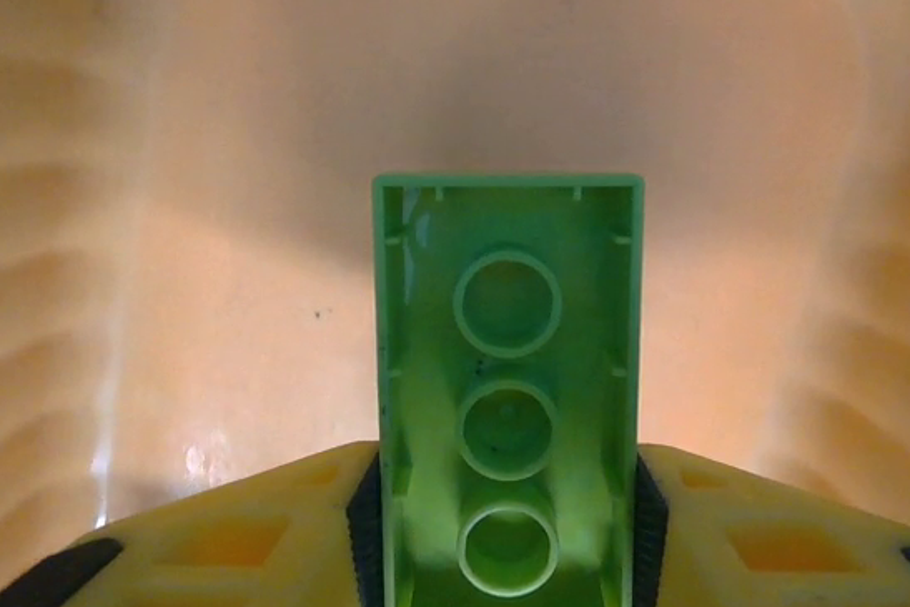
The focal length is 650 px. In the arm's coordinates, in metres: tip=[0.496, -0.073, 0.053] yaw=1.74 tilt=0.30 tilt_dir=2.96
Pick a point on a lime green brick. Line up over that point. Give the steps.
Lime green brick: pixel (508, 340)
Going straight down, the gripper lands at: (507, 476)
Gap right in the image ≈ 0.000 m
Gap up in the image ≈ 0.021 m
Image right, in the arm's axes = (cos(yaw), sin(yaw)) = (cos(1.74), sin(1.74)) = (-0.168, 0.986)
Image up, in the arm's axes = (-sin(yaw), cos(yaw)) = (-0.986, -0.168)
Move = gap right * image right + gap up * image up = 0.000 * (-0.168, 0.986) + 0.021 * (-0.986, -0.168) = (-0.021, -0.004) m
Target = tip + move = (0.496, -0.073) + (-0.021, -0.004) = (0.475, -0.077) m
Length of the move = sqrt((-0.021)^2 + (-0.004)^2) = 0.021 m
Already lined up (within 0.02 m)? 0.021 >= 0.02, so no
